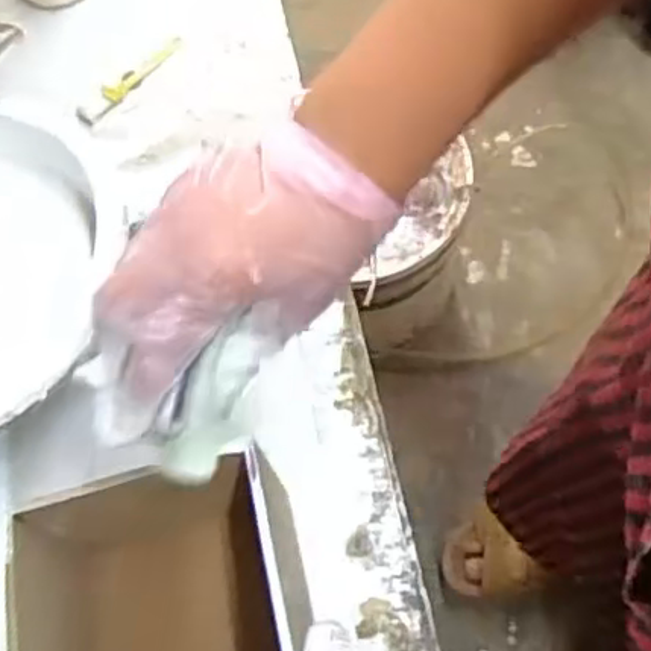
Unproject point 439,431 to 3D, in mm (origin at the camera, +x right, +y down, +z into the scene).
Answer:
(161, 144, 1250)

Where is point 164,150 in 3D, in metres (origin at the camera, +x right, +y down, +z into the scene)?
(-0.115, -0.126, 0.617)

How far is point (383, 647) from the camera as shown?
1.541 ft

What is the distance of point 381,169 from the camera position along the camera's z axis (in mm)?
333

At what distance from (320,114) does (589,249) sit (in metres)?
1.043

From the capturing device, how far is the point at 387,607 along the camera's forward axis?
1.563 ft

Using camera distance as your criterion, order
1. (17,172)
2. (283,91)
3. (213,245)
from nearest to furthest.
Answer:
(213,245)
(17,172)
(283,91)

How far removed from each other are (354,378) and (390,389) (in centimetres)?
71.9

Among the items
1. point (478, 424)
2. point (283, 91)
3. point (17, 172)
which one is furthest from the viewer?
point (478, 424)

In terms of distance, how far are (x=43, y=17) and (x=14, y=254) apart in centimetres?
24.8

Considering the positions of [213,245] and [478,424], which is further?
[478,424]

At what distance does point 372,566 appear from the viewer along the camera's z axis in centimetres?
48.6

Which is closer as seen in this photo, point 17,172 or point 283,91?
point 17,172

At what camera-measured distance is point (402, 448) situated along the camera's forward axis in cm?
124.8

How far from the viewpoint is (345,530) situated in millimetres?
494

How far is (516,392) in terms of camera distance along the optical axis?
4.055ft

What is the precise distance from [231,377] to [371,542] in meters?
0.179

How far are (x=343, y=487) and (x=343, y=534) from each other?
0.080ft

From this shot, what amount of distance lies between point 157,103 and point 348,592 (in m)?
0.371

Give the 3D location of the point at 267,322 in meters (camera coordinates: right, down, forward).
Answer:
(-0.022, -0.002, 0.343)

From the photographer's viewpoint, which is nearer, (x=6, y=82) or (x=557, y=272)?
(x=6, y=82)

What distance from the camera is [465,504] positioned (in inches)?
48.92

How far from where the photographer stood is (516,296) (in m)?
1.297
